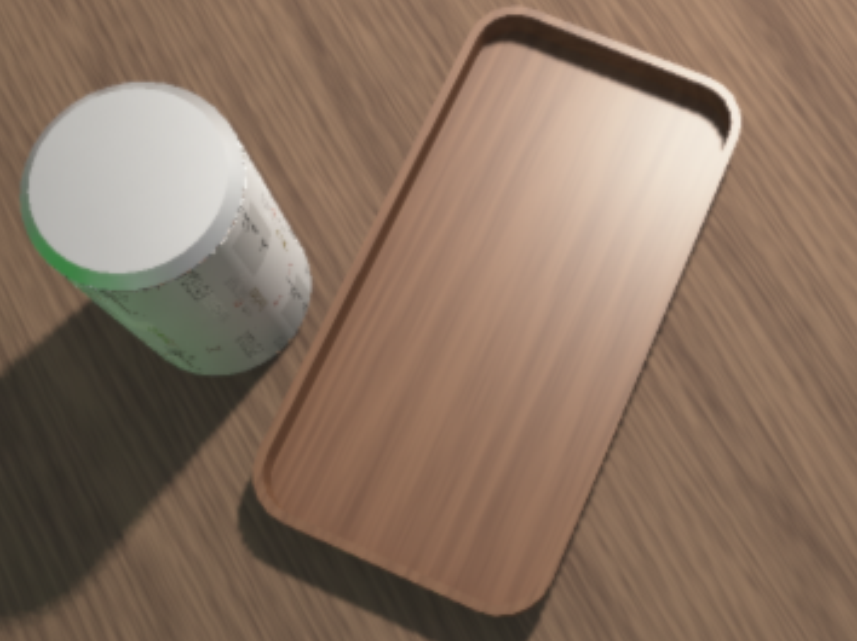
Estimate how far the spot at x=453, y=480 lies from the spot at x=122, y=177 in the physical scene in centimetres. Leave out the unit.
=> 16.5
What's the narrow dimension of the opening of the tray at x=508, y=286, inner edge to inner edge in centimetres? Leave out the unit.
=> 10.6
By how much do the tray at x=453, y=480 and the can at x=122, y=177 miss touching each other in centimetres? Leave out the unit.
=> 1.1
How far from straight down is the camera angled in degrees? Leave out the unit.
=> 16
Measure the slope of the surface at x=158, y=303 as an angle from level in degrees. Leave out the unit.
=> 90
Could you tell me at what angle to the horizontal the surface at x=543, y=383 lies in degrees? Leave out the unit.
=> 0
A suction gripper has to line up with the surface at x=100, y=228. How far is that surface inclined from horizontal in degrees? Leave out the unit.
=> 0
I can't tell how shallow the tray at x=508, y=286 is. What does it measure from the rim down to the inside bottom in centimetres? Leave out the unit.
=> 1.5
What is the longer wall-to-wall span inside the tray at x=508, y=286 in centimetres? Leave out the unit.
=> 21.0
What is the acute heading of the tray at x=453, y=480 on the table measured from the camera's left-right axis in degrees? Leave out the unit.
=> 65
